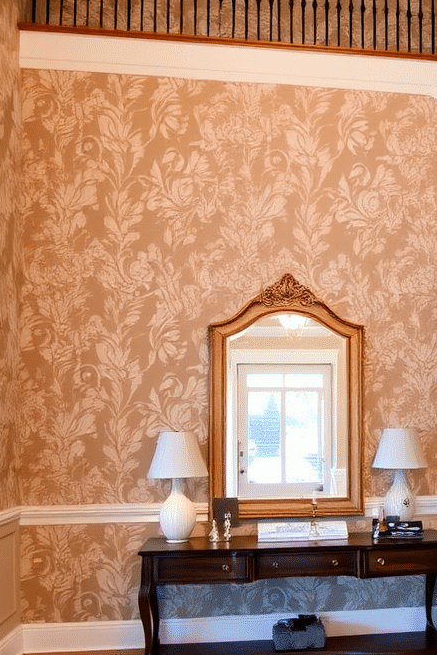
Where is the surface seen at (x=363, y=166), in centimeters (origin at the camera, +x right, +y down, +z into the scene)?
(93, -103, 575)

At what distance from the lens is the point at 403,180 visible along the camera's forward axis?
5.77m

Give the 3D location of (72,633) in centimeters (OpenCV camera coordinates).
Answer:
(-84, 178, 545)

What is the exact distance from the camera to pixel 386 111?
19.0 ft

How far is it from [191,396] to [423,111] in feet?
7.81

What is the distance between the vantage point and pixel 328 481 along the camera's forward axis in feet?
18.2

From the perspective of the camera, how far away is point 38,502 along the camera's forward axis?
5.50m

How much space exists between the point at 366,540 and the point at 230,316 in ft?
5.15

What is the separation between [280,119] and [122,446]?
2.25m

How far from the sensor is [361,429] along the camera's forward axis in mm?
5579

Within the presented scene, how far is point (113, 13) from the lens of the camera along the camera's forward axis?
691cm

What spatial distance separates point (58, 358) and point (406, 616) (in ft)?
8.71

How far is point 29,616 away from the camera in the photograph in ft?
17.9

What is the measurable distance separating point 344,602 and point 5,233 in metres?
2.98

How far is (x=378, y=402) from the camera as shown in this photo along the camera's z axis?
570 cm

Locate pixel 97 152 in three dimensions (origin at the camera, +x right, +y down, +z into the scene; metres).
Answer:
(-0.73, -1.07, 5.61)

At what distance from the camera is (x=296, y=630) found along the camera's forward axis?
203 inches

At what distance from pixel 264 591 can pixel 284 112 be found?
298 cm
